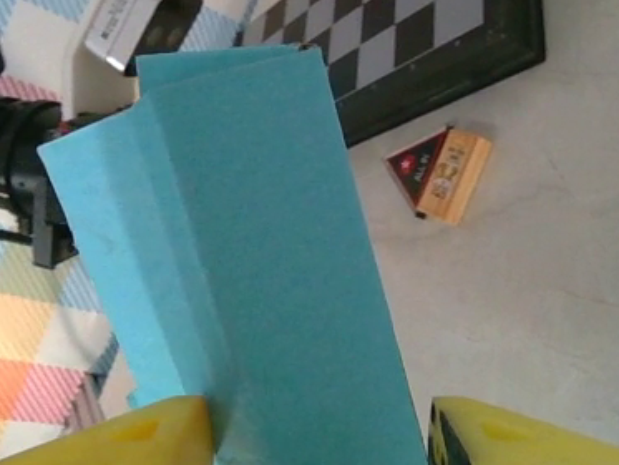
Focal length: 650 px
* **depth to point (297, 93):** 9.1 cm
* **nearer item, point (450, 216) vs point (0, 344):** point (450, 216)
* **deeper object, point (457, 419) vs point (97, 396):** point (97, 396)
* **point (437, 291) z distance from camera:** 43.5 cm
